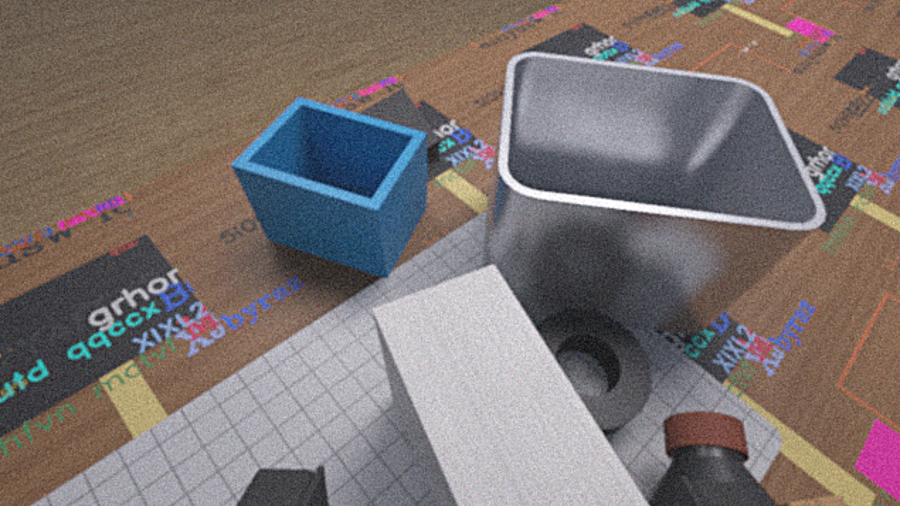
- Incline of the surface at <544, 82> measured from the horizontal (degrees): 90
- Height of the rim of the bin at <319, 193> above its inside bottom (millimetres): 50
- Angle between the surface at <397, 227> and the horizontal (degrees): 90
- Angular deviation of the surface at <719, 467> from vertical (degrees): 55
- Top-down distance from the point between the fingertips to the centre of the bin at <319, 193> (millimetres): 184
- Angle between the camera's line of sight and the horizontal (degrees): 51
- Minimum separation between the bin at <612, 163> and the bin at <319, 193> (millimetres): 39
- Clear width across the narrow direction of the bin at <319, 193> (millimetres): 51
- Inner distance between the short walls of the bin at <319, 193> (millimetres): 67
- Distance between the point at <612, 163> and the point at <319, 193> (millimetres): 182
